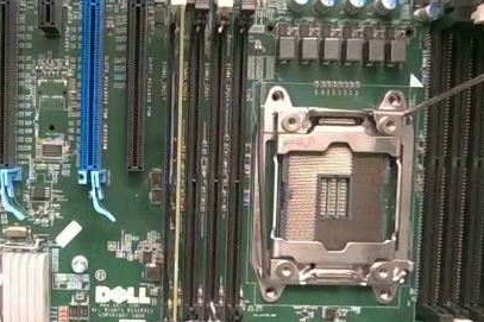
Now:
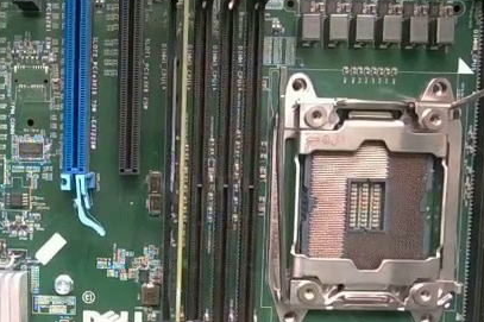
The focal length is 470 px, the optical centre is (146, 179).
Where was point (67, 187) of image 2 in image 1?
[83, 181]
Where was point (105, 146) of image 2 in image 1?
[115, 147]
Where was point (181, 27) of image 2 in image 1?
[178, 49]
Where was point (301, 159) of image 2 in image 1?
[279, 158]
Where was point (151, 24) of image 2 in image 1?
[153, 45]
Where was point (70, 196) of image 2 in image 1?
[86, 189]
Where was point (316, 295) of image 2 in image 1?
[292, 272]
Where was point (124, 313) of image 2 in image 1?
[130, 288]
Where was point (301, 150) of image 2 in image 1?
[279, 150]
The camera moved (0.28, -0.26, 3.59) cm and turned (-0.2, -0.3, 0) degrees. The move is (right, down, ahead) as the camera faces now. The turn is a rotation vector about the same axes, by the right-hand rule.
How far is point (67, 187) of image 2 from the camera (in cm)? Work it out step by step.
In image 1: (83, 181)
Lens distortion: small
Corrected for the turn = (83, 181) rotated by (0.2, 0.3, 0) degrees = (86, 179)
Parallax in x = 86 - 67 = 19 px
Pixels from centre = 86 - 146 = -60 px
Depth = (focal length × move right - pixels from centre × move ahead) / parallax = (470 × 0.28 - (-60) × 3.59) / 19 = (131.6 - (-215.4)) / 19 = 347 / 19 = 18.3 cm
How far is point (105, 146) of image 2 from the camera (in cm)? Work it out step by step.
In image 1: (115, 147)
Lens distortion: small
Corrected for the turn = (115, 147) rotated by (0.2, 0.3, 0) degrees = (117, 145)
Parallax in x = 117 - 105 = 12 px
Pixels from centre = 117 - 146 = -29 px
Depth = (focal length × move right - pixels from centre × move ahead) / parallax = (470 × 0.28 - (-29) × 3.59) / 12 = (131.6 - (-104.11)) / 12 = 235.71 / 12 = 19.6 cm
